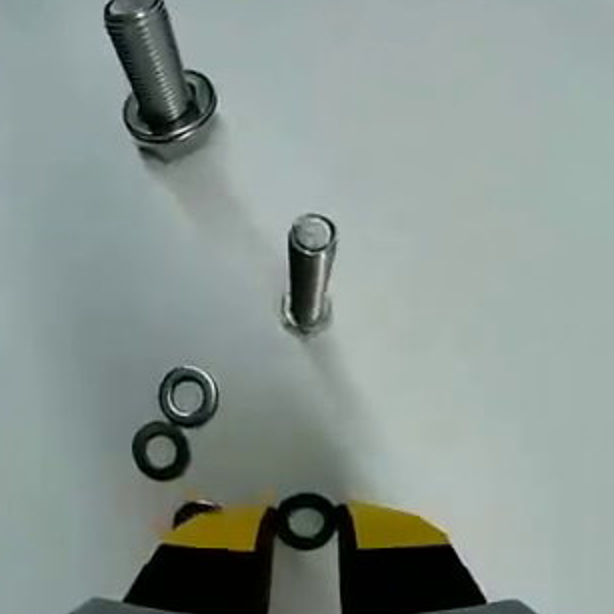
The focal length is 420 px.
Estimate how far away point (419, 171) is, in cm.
14.9
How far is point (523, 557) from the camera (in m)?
0.115
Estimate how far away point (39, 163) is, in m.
0.154
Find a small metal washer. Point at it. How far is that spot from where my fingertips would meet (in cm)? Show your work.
Where the fingertips would meet: pixel (320, 495), depth ~ 12.8 cm
Small metal washer: pixel (187, 375), depth ~ 13.1 cm
Ahead = object depth - fingertip depth = 13.1 - 12.8 = 0.3 cm
Right of the fingertips ~ -4.3 cm
Down from the fingertips ~ -3.9 cm
Straight-line distance = sqrt(ahead**2 + right**2 + down**2) = sqrt(0.3**2 + (-4.3)**2 + (-3.9)**2) = 5.8 cm
